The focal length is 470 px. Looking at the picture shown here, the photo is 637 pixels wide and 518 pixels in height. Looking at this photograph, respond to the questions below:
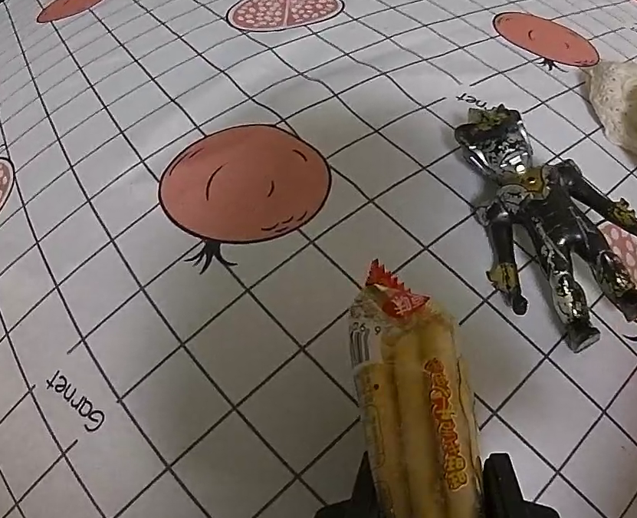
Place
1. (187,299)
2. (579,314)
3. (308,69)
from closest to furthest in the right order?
(579,314) → (187,299) → (308,69)

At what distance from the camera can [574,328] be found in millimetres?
142

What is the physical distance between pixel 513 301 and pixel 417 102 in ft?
0.368

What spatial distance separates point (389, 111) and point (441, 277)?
91 millimetres

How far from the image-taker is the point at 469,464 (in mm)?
91

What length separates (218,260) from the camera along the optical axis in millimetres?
172

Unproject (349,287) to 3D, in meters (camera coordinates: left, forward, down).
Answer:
(-0.011, 0.164, 0.010)

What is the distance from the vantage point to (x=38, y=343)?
159 millimetres

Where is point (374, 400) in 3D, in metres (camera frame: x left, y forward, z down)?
(-0.012, 0.103, 0.032)

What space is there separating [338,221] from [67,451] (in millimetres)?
129

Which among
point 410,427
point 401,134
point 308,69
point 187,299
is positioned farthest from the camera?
point 308,69

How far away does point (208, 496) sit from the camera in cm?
12.9

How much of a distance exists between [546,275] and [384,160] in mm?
83

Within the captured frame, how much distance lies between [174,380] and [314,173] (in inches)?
3.82

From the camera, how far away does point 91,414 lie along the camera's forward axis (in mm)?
144

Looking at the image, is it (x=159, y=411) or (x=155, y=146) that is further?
(x=155, y=146)

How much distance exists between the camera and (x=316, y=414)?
0.141 meters

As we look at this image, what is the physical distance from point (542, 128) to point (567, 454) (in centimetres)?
15.7

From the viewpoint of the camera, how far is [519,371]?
14.5cm

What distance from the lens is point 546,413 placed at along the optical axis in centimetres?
13.6

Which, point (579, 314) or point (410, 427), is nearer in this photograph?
point (410, 427)

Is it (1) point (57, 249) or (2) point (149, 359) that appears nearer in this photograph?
(2) point (149, 359)

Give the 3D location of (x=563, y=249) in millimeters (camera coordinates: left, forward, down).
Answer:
(-81, 142, -6)
